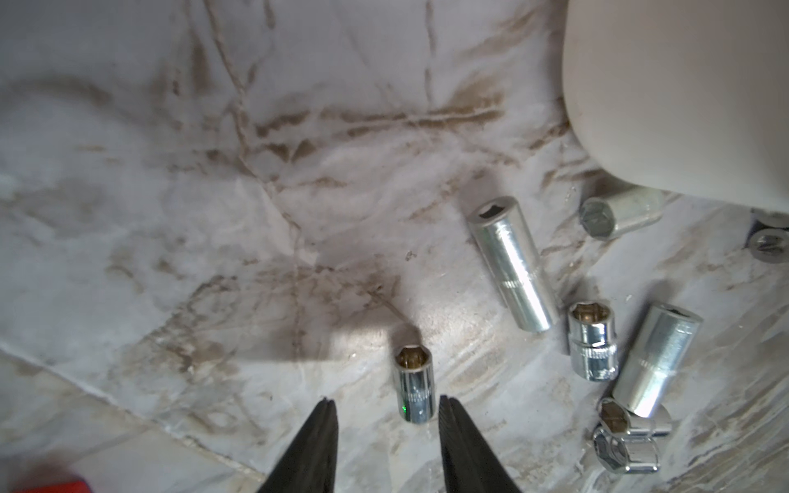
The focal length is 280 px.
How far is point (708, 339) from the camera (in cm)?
13.9
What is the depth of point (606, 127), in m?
0.075
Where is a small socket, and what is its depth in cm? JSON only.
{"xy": [415, 390], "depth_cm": 10.6}
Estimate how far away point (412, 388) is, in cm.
10.6
